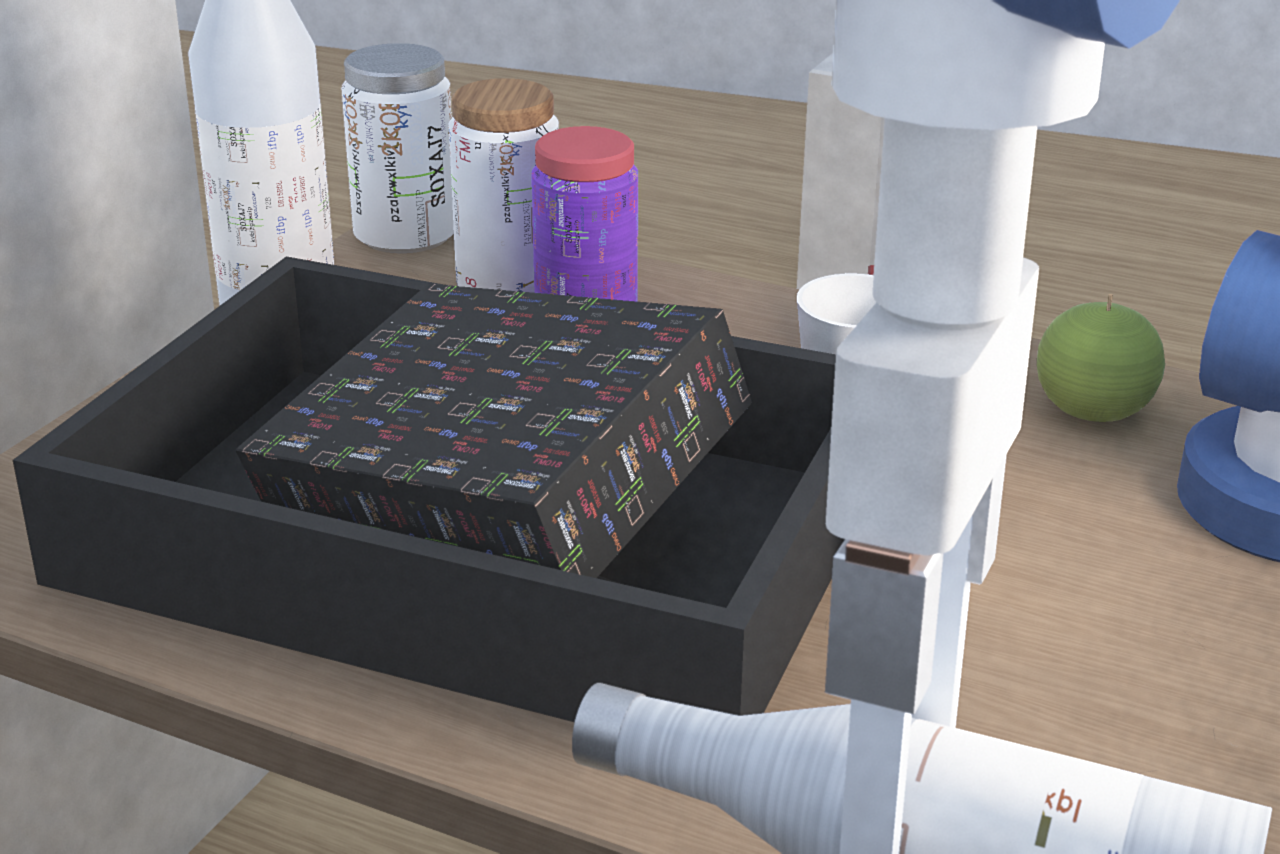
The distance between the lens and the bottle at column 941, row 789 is 57 centimetres.
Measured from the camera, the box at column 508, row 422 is 85 centimetres away.
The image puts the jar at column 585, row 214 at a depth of 109 centimetres.
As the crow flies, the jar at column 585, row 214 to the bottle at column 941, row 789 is 60 centimetres.
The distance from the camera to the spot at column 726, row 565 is 92 centimetres.
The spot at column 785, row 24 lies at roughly 337 centimetres from the camera.
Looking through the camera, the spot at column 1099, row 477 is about 101 centimetres away.
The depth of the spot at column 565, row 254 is 111 centimetres.
